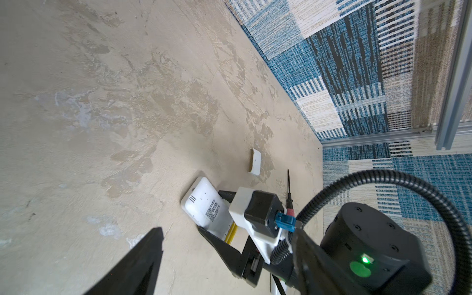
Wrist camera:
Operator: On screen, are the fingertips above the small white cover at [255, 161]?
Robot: No.
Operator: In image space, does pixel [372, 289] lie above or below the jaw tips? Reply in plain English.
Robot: In the image, pixel [372, 289] is below the jaw tips.
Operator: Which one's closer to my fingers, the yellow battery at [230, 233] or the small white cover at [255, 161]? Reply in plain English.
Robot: Between the yellow battery at [230, 233] and the small white cover at [255, 161], the end effector is closest to the yellow battery.
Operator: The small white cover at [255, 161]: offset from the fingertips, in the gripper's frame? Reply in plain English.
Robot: In the end effector's own frame, reaching the small white cover at [255, 161] takes a move of 6.8 cm to the right, 11.4 cm down and 25.2 cm forward.
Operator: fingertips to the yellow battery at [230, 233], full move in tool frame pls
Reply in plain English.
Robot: Measured from the fingertips in the tool frame, the yellow battery at [230, 233] lies 0.9 cm to the right, 16.6 cm down and 12.4 cm forward.
